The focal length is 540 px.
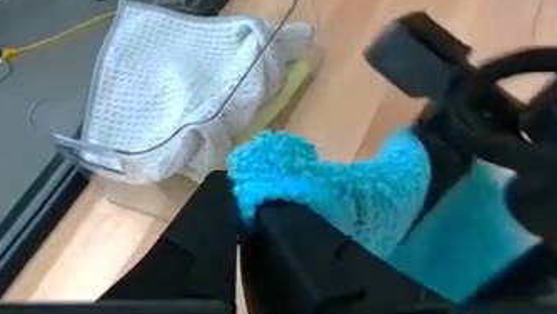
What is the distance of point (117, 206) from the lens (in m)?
0.482

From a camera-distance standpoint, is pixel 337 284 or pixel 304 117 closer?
pixel 337 284

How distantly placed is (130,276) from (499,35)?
48.0 centimetres

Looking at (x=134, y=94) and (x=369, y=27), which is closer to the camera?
(x=134, y=94)

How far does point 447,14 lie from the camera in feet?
1.719

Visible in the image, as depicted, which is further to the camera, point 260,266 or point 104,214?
point 104,214

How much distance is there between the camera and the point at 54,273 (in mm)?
449

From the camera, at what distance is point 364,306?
0.062 meters

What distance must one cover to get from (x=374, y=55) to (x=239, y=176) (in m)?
0.147

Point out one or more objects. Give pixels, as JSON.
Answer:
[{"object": "teal towel", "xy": [292, 167]}]

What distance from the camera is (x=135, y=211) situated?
0.470 meters

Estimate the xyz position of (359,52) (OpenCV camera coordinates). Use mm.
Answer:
(74, -100, 525)

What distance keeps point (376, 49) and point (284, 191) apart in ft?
0.491

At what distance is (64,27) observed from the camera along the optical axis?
2.834m

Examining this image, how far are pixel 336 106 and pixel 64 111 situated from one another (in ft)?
6.673

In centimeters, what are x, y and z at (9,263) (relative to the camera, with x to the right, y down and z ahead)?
(-24.0, 9.6, 45.7)

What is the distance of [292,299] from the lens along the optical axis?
0.073m

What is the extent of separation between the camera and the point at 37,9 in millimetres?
3138
